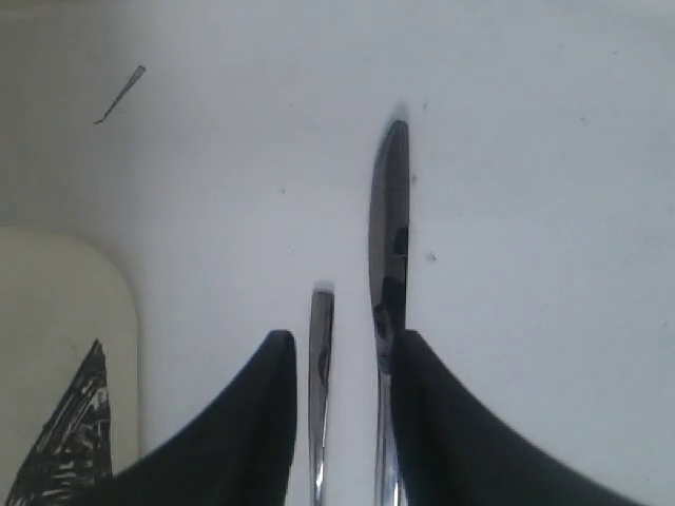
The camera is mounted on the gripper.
What's the camera's distance to the point at 291,407 (cm)? Answer: 10.7
camera to the point at 40,259 distance pls
I need it in cm. Answer: 18.9
Next, the distance between the point at 40,259 and the point at 313,224. I need it in cm. Answer: 10.8
Length of the straight line joining the point at 389,354 and the point at 634,305 (cm)? Answer: 9.9
Compute the depth of the point at 313,224 in camera coordinates. I need it in cm. Answer: 23.7
Need depth of the point at 266,391 from the camera. I need it in cm. Answer: 8.8
does the camera sit more than 10 centimetres from the point at 634,305 Answer: Yes.
